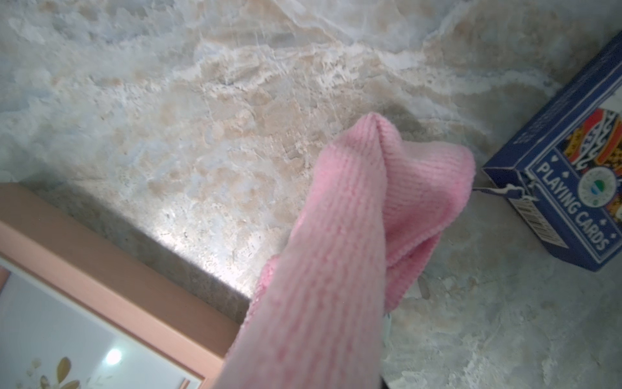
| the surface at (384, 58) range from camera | 101 mm |
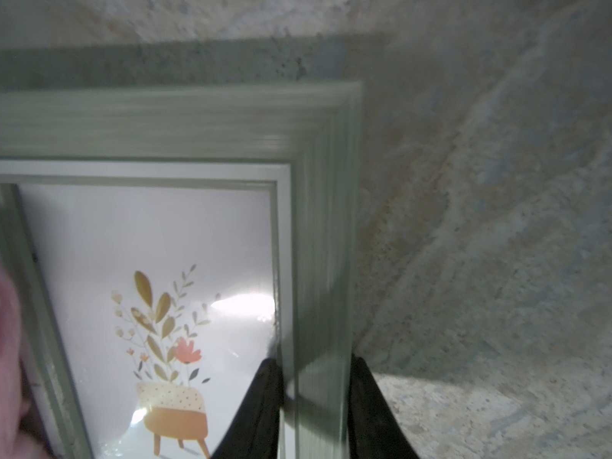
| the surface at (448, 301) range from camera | 88 mm |
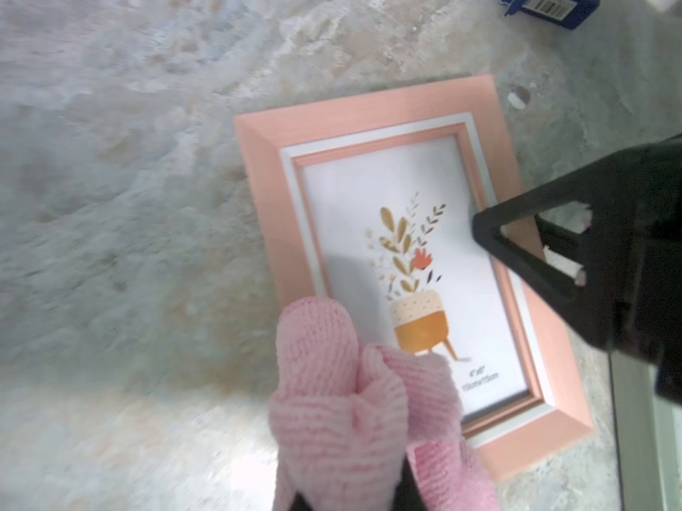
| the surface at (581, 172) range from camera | 96 mm |
